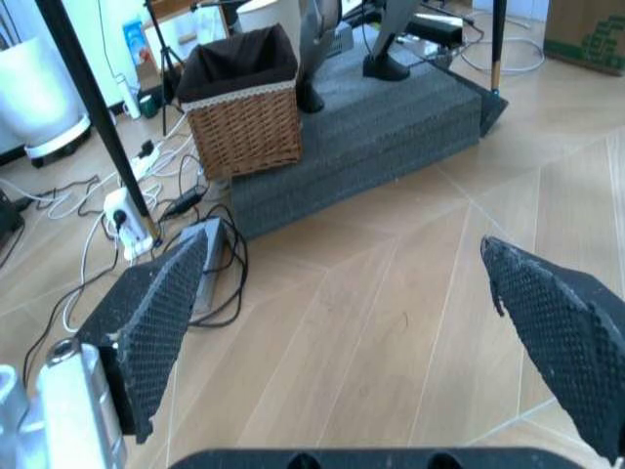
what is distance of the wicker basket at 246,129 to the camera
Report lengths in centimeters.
Depth: 86.9 centimeters.
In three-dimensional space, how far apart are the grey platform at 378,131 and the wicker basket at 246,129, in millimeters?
Close to 382 millimeters.
